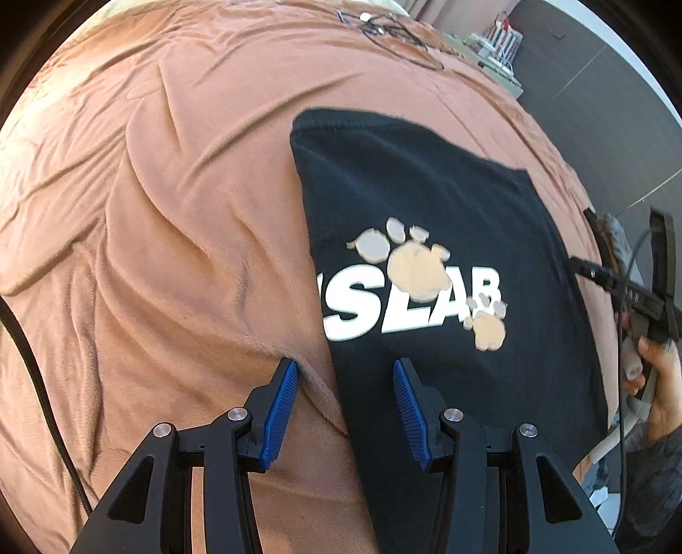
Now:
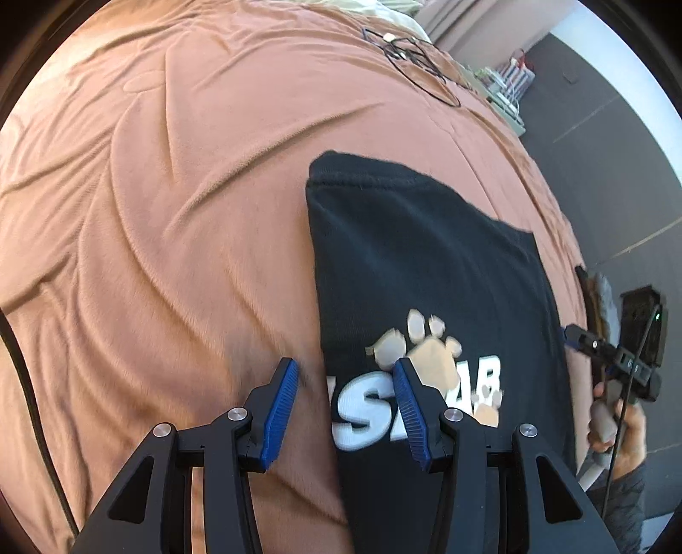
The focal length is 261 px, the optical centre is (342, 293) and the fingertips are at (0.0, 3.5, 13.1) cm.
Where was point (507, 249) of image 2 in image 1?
[495, 180]
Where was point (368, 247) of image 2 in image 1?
[347, 173]
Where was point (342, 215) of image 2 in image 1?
[321, 151]
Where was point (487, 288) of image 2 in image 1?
[474, 208]
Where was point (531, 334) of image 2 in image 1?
[533, 256]
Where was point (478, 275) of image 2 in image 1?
[463, 196]
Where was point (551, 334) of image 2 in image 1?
[558, 261]
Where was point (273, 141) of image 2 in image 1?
[262, 112]
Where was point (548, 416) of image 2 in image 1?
[567, 342]
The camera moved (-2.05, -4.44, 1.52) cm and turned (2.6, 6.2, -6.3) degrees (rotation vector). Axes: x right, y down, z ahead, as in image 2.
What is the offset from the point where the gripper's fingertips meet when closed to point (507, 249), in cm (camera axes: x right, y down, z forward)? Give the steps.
Match in image 1: (495, 180)
Lens distortion: too large to triangulate
Depth ≈ 22.0 cm
Right of the camera ≈ 16.5 cm
Down from the camera ≈ -4.3 cm
Offset = (right, down, depth) - fingertips = (16.5, -4.3, 22.0) - (0.0, 3.5, 13.1) = (16.5, -7.8, 8.9) cm
Between the fingers? no
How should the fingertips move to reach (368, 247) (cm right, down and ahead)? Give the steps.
Match in image 1: (347, 173)
Lens distortion: too large to triangulate
Depth ≈ 14.1 cm
Right of the camera = (x - centre x) * depth / focal length = (368 - 342) * 14.1 / 261 = 1.4 cm
Down from the camera = (y - centre y) * depth / focal length = (247 - 293) * 14.1 / 261 = -2.5 cm
Offset = (right, down, depth) - fingertips = (1.4, -2.5, 14.1) - (0.0, 3.5, 13.1) = (1.4, -6.0, 1.0) cm
Between the fingers? no
